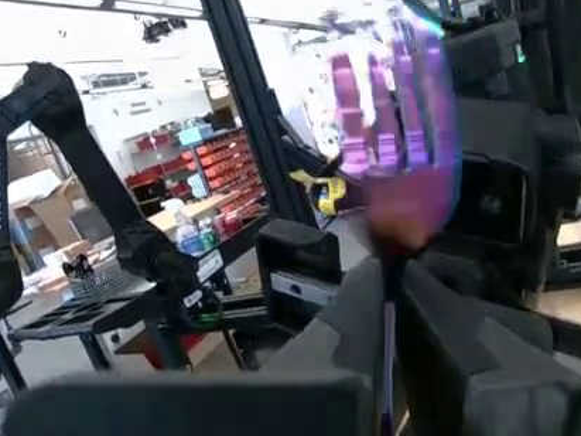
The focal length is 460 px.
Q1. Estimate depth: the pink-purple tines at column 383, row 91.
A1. 8.4 centimeters

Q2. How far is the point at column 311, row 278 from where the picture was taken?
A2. 21.7 centimeters

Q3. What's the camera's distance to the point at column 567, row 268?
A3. 46.6 centimeters

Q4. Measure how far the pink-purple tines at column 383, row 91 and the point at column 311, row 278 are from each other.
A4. 14.3 centimeters

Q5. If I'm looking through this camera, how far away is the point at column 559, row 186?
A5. 14.9 centimeters

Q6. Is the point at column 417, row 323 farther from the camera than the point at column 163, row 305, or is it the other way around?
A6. the point at column 163, row 305

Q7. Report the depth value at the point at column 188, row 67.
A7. 473.0 centimeters

